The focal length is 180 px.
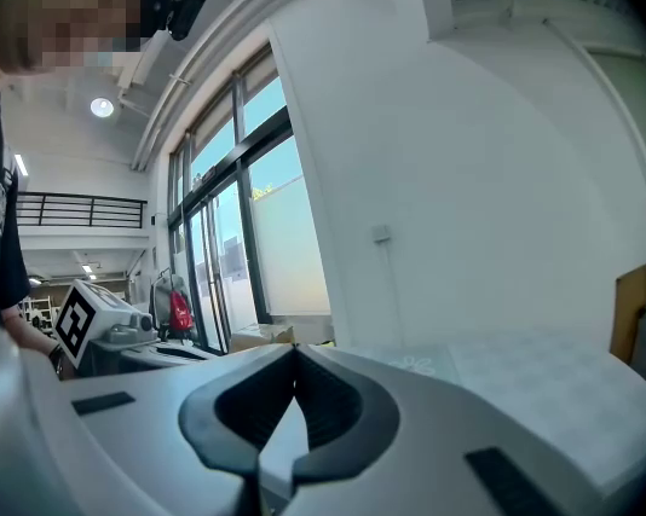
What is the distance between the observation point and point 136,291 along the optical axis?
2927mm

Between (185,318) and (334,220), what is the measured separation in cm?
243.2

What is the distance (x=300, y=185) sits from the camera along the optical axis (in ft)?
4.913

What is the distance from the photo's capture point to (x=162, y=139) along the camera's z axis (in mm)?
2604

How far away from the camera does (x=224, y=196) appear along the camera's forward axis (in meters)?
2.018

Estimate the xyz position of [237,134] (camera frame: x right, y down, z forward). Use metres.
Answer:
(-0.984, -1.489, 1.789)

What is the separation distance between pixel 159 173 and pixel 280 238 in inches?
142.69

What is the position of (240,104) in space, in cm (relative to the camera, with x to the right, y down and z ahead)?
(-105.1, -207.7, 185.5)

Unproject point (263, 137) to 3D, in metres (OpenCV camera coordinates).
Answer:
(-0.570, -1.213, 1.559)

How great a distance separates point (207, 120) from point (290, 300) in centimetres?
350.1

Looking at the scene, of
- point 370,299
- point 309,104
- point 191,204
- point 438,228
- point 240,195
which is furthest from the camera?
point 191,204

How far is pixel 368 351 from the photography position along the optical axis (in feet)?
2.282

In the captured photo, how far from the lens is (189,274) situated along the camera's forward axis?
2.378 metres

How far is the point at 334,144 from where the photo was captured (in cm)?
102.3

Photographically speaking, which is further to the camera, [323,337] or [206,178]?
[206,178]

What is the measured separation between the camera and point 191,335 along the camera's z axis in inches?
86.53

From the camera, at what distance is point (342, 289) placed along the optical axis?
1036 millimetres

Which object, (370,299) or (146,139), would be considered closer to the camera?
(370,299)

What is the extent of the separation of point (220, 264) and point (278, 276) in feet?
3.147

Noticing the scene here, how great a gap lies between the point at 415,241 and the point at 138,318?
38.73 inches

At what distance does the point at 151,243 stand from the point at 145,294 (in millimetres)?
1123

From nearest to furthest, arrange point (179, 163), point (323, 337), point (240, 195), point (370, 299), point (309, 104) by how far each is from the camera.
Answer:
point (370, 299)
point (309, 104)
point (323, 337)
point (240, 195)
point (179, 163)

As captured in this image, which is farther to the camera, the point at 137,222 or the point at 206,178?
the point at 137,222
